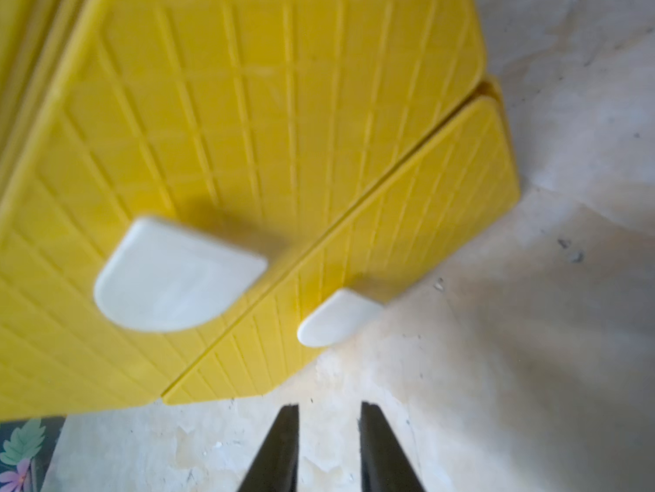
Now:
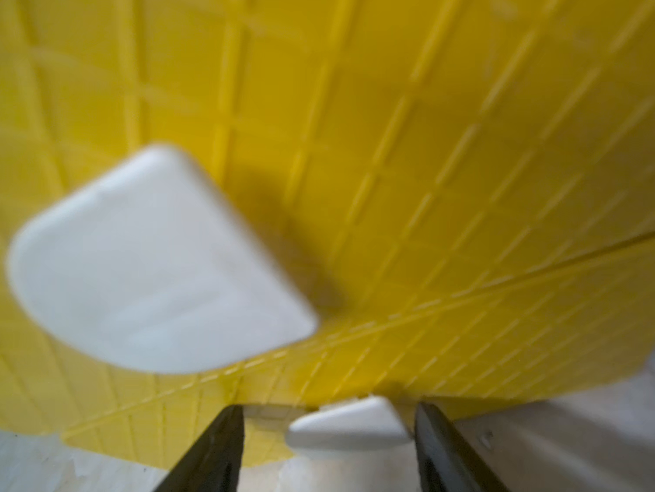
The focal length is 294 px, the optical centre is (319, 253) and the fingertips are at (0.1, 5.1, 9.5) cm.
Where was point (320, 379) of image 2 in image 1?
[304, 295]
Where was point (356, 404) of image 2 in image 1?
[327, 301]
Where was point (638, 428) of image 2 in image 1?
[530, 233]
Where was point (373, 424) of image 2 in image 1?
[351, 306]
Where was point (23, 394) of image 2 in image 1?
[128, 378]
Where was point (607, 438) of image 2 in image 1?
[512, 248]
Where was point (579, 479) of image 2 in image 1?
[497, 283]
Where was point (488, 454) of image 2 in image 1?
[441, 293]
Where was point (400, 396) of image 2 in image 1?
[365, 281]
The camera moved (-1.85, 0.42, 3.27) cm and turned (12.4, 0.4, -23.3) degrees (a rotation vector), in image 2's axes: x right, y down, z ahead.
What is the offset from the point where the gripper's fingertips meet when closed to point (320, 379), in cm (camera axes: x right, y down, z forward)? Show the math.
Same point in image 1: (304, 295)
Lens distortion: small
Without the rotation = (304, 295) rotated by (-12.4, -0.4, 23.3) degrees = (272, 351)
Shift in x = 272 - 320 = -48 px
Pixels from centre = 272 - 319 = -47 px
Depth = (focal length * move right - pixels from centre * move ahead) / shift = (294 * (-1.85) - (-47) * 3.27) / (-48) = (-543.9 - (-153.69)) / (-48) = -390.21 / (-48) = 8.1 cm
Right of the camera: about 0.0 cm
Down from the camera: about 3.3 cm
Offset = (right, down, depth) - fingertips = (0.0, 3.3, 8.1) - (0.1, 5.1, 9.5) = (-0.1, -1.8, -1.4) cm
Is that point where the fingertips would close? no
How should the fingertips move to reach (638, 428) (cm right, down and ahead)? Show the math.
Same point in image 1: (530, 233)
Lens distortion: small
Without the rotation = (530, 233) rotated by (-12.4, -0.4, 23.3) degrees = (513, 384)
Shift in x = 513 - 638 = -125 px
Pixels from centre = 513 - 319 = 194 px
Depth = (focal length * move right - pixels from centre * move ahead) / shift = (294 * (-1.85) - 194 * 3.27) / (-125) = (-543.9 - 634.38) / (-125) = -1178.28 / (-125) = 9.4 cm
Right of the camera: about 10.3 cm
Down from the camera: about 5.3 cm
Offset = (right, down, depth) - fingertips = (10.3, 5.3, 9.4) - (0.1, 5.1, 9.5) = (10.2, 0.2, -0.1) cm
Is that point where the fingertips would close? no
